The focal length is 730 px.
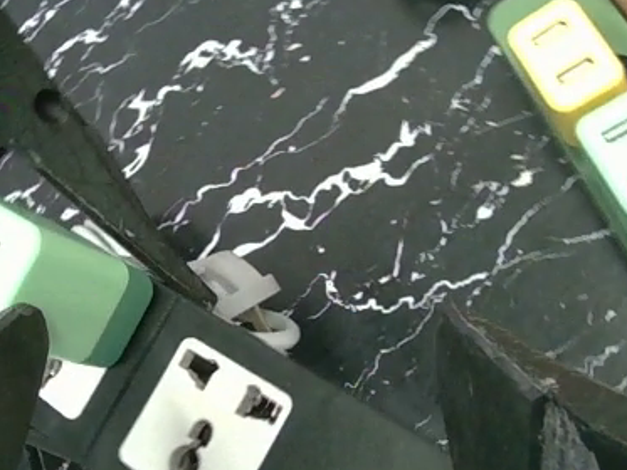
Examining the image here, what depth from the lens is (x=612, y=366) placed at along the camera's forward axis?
28.9 centimetres

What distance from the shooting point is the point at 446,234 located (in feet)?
1.10

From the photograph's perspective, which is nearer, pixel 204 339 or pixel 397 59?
pixel 204 339

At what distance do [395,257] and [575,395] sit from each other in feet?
0.82

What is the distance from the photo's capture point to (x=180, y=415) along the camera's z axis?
172 mm

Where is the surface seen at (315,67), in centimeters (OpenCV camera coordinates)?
(0.0, -9.1, 39.7)

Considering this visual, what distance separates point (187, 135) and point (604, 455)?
0.38 m

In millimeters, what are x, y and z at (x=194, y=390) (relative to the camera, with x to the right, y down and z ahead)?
(-29, 37, 173)

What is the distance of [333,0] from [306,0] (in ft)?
0.06

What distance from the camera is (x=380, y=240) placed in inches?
13.81

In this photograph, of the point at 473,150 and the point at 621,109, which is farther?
the point at 473,150

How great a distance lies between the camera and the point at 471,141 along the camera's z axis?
34.3cm

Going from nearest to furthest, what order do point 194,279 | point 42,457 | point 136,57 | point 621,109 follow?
point 194,279 → point 621,109 → point 42,457 → point 136,57

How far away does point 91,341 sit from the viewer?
0.543 feet

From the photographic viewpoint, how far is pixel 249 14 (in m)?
0.43

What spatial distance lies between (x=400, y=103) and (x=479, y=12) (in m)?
0.06

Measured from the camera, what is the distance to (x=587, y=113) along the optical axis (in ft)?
0.82

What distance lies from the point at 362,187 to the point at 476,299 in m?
0.08

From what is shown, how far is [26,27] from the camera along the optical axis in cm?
53.7

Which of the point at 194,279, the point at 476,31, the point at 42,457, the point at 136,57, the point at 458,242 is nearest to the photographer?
the point at 194,279

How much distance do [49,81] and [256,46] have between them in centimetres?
25.3

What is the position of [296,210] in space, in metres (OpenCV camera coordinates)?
(-0.010, -0.013, 0.378)

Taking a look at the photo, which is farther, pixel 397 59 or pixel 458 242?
pixel 397 59
